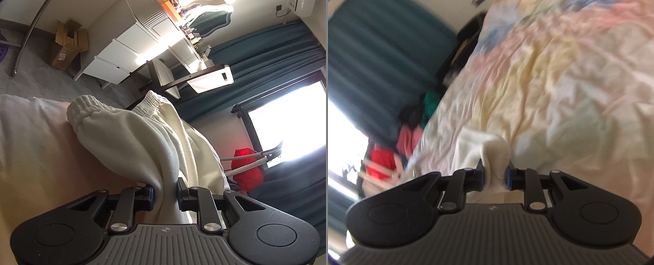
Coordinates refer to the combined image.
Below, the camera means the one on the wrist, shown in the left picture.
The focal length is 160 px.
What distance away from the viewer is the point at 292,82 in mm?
1372

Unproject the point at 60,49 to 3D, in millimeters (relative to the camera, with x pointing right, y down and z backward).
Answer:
(-652, -539, -763)

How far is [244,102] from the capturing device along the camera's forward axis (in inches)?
66.34

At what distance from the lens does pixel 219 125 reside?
5.779ft

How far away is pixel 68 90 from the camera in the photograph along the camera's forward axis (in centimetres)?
92.8

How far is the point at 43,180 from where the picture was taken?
121mm

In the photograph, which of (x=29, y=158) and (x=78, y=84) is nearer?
(x=29, y=158)

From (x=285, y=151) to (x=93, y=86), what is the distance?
6.794ft

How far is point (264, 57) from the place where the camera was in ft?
4.768

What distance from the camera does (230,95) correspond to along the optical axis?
63.71 inches

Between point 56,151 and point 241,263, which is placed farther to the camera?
point 56,151

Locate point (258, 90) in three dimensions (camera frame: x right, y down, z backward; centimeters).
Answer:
(104.4, -47.8, -148.3)

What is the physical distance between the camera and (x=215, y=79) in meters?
1.199

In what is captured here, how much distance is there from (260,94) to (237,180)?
41.38 inches

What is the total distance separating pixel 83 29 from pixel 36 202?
1306mm

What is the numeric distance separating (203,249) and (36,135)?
187mm

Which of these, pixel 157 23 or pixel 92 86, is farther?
pixel 92 86
